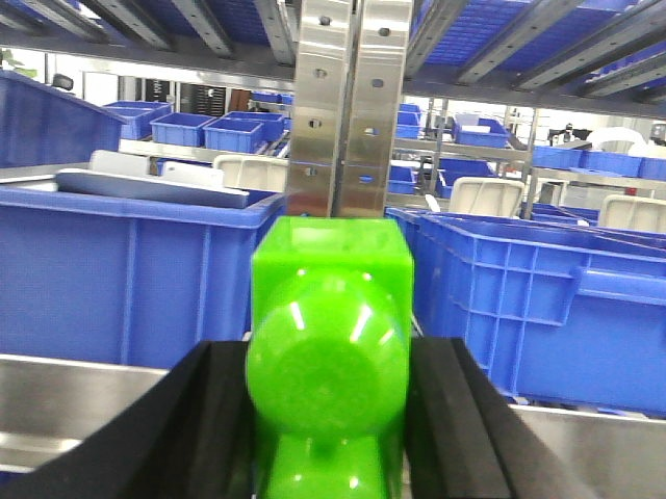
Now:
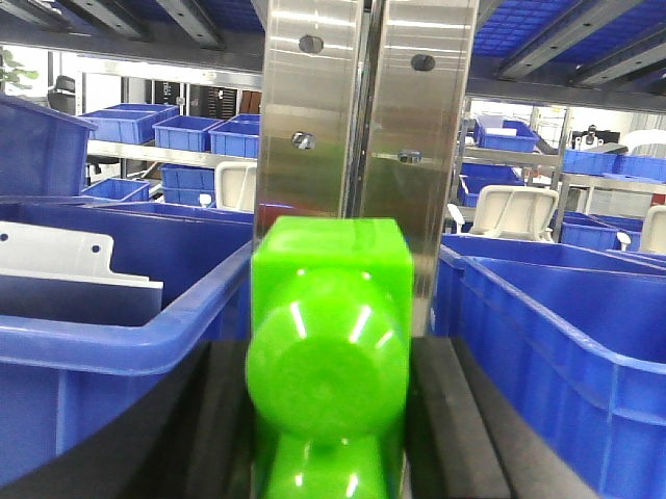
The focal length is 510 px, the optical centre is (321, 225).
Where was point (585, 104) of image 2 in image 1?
[526, 104]
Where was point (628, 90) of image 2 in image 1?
[558, 93]
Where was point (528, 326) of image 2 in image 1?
[448, 241]
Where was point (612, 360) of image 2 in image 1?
[475, 238]
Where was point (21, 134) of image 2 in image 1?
[78, 126]
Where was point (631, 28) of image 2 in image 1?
[549, 46]
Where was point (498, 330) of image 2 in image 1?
[435, 252]
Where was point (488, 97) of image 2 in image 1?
[448, 98]
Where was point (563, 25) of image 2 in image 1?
[495, 45]
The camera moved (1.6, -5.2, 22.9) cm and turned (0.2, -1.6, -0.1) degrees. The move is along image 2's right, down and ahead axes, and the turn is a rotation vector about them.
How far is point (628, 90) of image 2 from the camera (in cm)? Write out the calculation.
Same point in image 1: (558, 93)
Lens distortion: small
Without the rotation = (558, 93) rotated by (-0.2, 1.6, 0.1) degrees = (576, 94)
Parallax in x = 576 - 628 = -52 px
Pixels from centre = 576 - 321 = 255 px
Depth = (focal length * move right - pixels from centre * move ahead) / parallax = (510 * 1.6 - 255 * 22.9) / (-52) = (816 - 5839.5) / (-52) = -5023.5 / (-52) = 96.6 cm
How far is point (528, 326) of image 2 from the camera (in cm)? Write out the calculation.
Same point in image 1: (448, 241)
Lens distortion: small
Without the rotation = (448, 241) rotated by (-0.2, 1.6, 0.1) degrees = (463, 243)
Parallax in y = 243 - 326 = -83 px
Pixels from centre = 243 - 225 = 18 px
Depth = (focal length * move down - pixels from centre * move ahead) / parallax = (510 * (-5.2) - 18 * 22.9) / (-83) = (-2652 - 412.2) / (-83) = -3064.2 / (-83) = 36.9 cm
